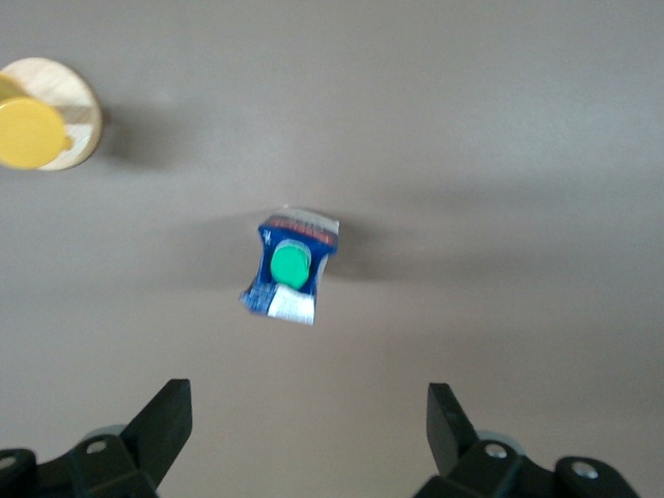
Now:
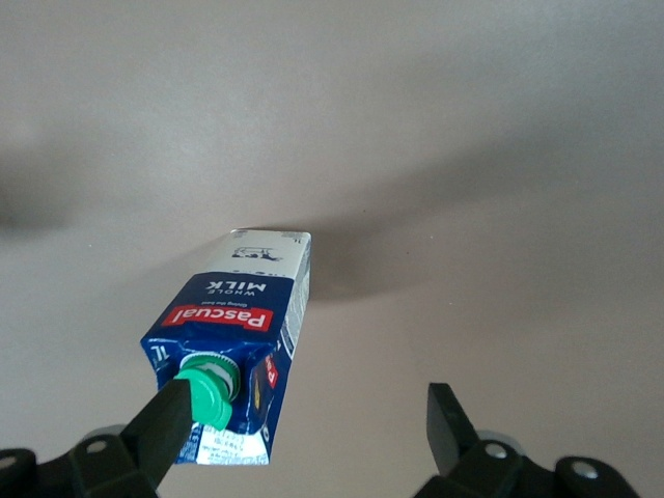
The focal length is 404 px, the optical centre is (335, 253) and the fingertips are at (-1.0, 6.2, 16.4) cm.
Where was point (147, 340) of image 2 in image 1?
[262, 228]
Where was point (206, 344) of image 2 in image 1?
[297, 239]
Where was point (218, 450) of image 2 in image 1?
[283, 307]
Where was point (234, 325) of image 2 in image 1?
[312, 236]
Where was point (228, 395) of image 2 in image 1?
[306, 268]
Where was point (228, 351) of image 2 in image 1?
[309, 244]
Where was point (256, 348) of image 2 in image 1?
[323, 250]
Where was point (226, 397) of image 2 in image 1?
[306, 267]
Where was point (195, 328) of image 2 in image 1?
[289, 231]
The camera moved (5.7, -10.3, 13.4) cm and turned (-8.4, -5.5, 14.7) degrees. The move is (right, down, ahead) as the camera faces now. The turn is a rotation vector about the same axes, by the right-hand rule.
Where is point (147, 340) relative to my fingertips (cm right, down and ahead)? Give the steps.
Match in image 1: (262, 228)
Lens distortion: small
With the camera's turn undone = (262, 228) rotated by (8.4, 5.5, -14.7) degrees = (289, 184)
Parallax in y = 184 - 340 = -156 px
Pixels from centre = 184 - 253 = -69 px
Depth = (focal length * move down - pixels from centre * move ahead) / parallax = (404 * (-10.3) - (-69) * 13.4) / (-156) = (-4161.2 - (-924.6)) / (-156) = -3236.6 / (-156) = 20.7 cm
Right of the camera = (x - centre x) * depth / focal length = (147 - 335) * 20.7 / 404 = -9.6 cm
Down from the camera = (y - centre y) * depth / focal length = (340 - 253) * 20.7 / 404 = 4.5 cm
Offset = (right, down, depth) - fingertips = (-9.6, 4.5, 20.7) - (-1.0, 6.2, 16.4) = (-8.6, -1.7, 4.3) cm
Would closing now pinch that exact spot? no
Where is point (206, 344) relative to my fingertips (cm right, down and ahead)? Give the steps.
Match in image 1: (297, 239)
Lens distortion: small
With the camera's turn undone = (297, 239) rotated by (8.4, 5.5, -14.7) degrees = (325, 185)
Parallax in y = 185 - 344 = -159 px
Pixels from centre = 185 - 253 = -68 px
Depth = (focal length * move down - pixels from centre * move ahead) / parallax = (404 * (-10.3) - (-68) * 13.4) / (-159) = (-4161.2 - (-911.2)) / (-159) = -3250 / (-159) = 20.4 cm
Right of the camera = (x - centre x) * depth / focal length = (206 - 335) * 20.4 / 404 = -6.5 cm
Down from the camera = (y - centre y) * depth / focal length = (344 - 253) * 20.4 / 404 = 4.6 cm
Offset = (right, down, depth) - fingertips = (-6.5, 4.6, 20.4) - (-1.0, 6.2, 16.4) = (-5.5, -1.6, 4.0) cm
Would closing now pinch that exact spot? no
